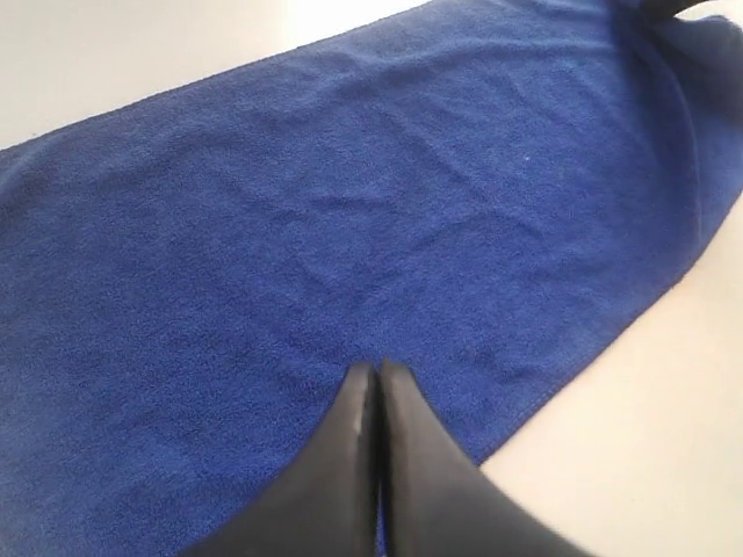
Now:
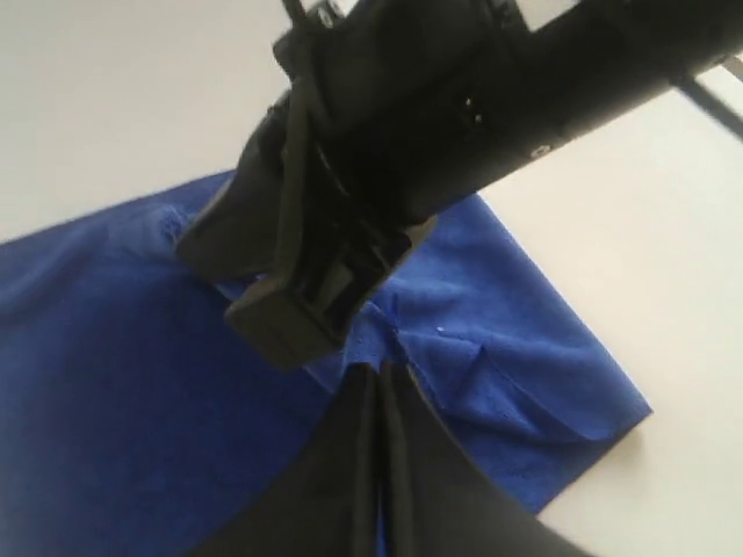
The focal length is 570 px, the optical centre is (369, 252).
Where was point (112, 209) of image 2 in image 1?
[56, 136]
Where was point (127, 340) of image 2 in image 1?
[86, 277]
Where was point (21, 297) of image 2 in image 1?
out of view
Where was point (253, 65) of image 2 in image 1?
out of view
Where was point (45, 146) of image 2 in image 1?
out of view
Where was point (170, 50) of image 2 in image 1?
out of view
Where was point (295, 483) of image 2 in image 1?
on the gripper
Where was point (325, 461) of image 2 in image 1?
on the gripper
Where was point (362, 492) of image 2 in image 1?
on the gripper
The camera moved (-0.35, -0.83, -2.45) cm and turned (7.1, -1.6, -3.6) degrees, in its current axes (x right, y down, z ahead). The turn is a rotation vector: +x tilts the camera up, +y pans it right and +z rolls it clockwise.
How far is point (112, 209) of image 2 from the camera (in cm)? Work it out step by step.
Same point in image 1: (56, 136)
Lens distortion: small
Corrected for the turn = (56, 136) rotated by (-7.1, 1.6, 3.6) degrees = (88, 191)
Parallax in x = 88 - 112 = -24 px
Pixels from centre = 88 - 369 = -281 px
Depth = (focal length * move right - pixels from centre * move ahead) / parallax = (570 * (-0.35) - (-281) * (-2.45)) / (-24) = (-199.5 - 688.45) / (-24) = -887.95 / (-24) = 37.0 cm
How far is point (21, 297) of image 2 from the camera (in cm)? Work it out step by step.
Same point in image 1: out of view, so can't triangulate
Depth by eye ≈ 32.8 cm
